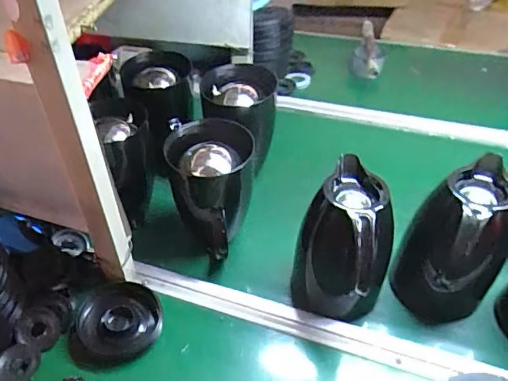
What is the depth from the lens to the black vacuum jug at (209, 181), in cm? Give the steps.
Edge pixels: (213, 118), (213, 262)
Real size across the view ≈ 22.1 cm
Size in the image = 262 - 118 = 144 px
Focal length ≈ 460 px
Distance = focal length · real size / size in the image = 460 · 22.1 / 144 = 70.6 cm
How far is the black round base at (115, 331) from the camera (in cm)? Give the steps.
Edge pixels: (71, 326), (162, 326)
Real size across the view ≈ 13.2 cm
Size in the image = 162 - 71 = 91 px
Distance = focal length · real size / size in the image = 460 · 13.2 / 91 = 66.7 cm
